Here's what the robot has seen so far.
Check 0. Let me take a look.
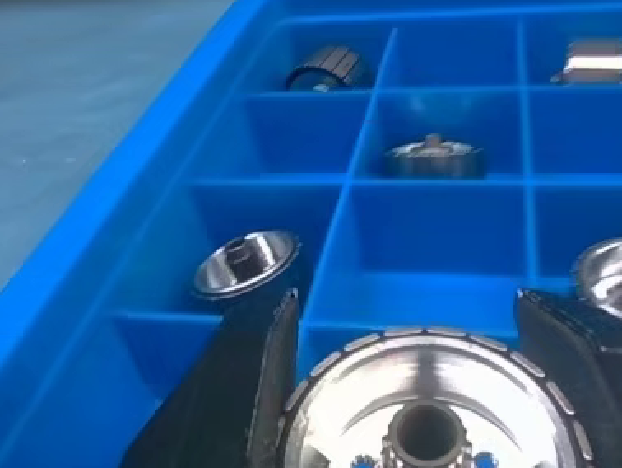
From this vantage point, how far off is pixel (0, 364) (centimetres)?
12.7

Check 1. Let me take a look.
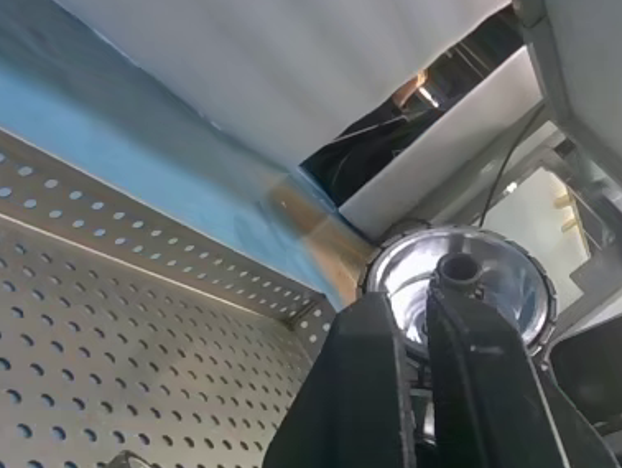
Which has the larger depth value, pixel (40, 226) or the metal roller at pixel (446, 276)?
pixel (40, 226)

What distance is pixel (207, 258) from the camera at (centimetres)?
41.8

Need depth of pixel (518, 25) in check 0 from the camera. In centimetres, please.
24.3

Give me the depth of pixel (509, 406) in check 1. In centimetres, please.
6.6

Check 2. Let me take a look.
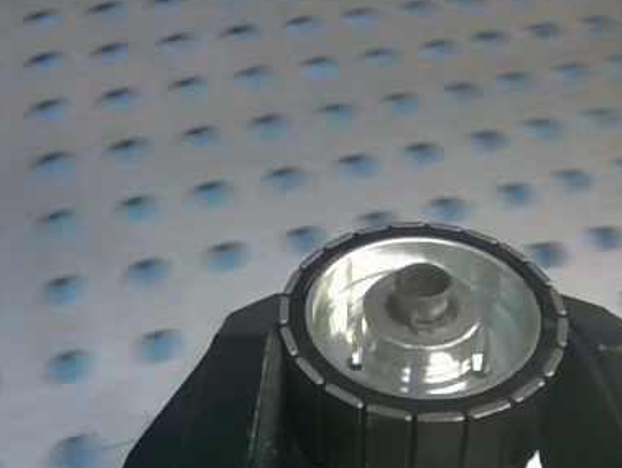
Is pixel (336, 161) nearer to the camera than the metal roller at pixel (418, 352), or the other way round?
metal roller at pixel (418, 352)

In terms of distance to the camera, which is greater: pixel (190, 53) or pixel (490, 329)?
pixel (190, 53)

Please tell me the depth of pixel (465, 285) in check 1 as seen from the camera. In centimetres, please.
10.5

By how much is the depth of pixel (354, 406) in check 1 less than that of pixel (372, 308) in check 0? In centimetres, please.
12.0

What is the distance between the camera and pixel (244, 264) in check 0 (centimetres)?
18.0

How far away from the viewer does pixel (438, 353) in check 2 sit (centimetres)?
8.4

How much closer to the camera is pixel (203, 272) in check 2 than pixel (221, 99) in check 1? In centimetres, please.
73.0

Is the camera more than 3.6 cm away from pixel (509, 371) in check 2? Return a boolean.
True

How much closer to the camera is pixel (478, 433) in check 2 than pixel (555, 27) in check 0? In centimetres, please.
16.2

